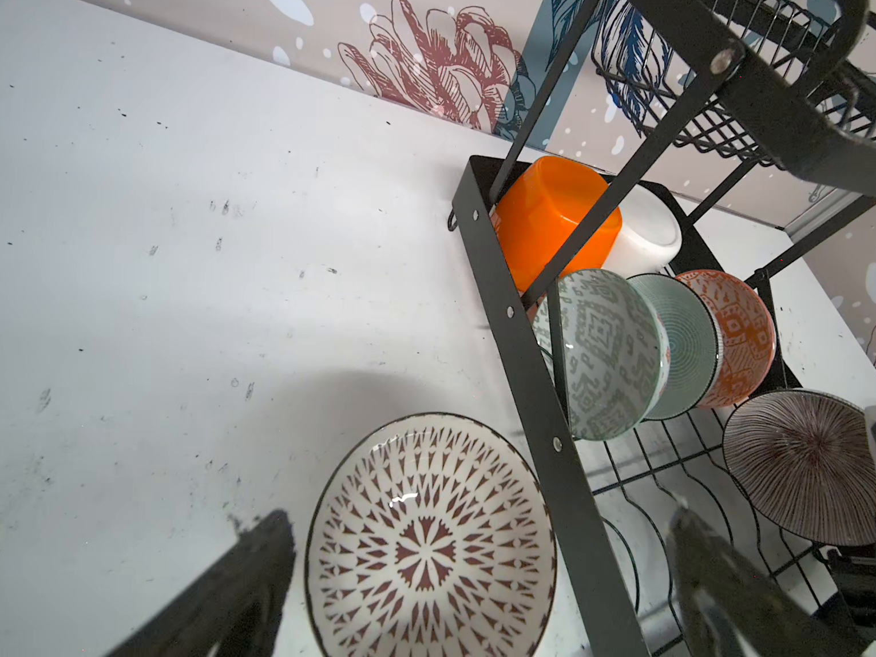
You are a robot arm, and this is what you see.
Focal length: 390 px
Q1. Which border of the frame, right or left, lies furthest from the dish rack at (776,102)?
A) left B) right
A1. A) left

Q2. The dish rack at (776,102) would linger in the frame longest under a pan in which direction, left or right?
A) right B) left
A2. A) right

